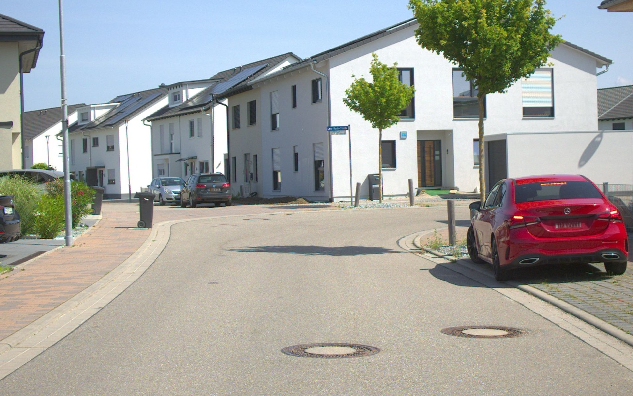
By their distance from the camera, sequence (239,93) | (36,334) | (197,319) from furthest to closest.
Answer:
(239,93)
(197,319)
(36,334)

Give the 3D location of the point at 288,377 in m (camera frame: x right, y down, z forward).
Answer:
(-0.20, 1.38, 8.54)

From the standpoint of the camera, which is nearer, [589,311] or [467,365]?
[467,365]

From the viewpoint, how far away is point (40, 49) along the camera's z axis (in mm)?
38304

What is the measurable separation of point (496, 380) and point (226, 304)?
17.1ft

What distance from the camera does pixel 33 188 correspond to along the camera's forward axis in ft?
96.2

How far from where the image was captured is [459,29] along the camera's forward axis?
2057 centimetres

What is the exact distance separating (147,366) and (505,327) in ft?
13.2

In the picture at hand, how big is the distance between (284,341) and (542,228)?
18.6 feet

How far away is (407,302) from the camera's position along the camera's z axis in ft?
44.1

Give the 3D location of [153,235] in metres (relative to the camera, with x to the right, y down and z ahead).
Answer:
(-3.70, 0.95, 25.93)

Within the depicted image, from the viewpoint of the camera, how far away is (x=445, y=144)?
50.1 meters

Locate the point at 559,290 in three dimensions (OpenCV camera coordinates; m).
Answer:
(3.10, 1.21, 14.32)

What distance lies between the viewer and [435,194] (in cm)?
4798

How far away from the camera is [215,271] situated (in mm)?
17401

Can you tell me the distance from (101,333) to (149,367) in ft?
6.74

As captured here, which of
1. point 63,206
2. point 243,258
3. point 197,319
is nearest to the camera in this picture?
point 197,319

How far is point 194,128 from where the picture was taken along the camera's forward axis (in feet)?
256

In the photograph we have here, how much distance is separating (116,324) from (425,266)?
8.18m

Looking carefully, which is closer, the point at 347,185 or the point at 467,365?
the point at 467,365

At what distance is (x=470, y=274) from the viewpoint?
17.1 meters

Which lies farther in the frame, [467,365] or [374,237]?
[374,237]

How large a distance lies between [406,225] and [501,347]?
20.7 meters
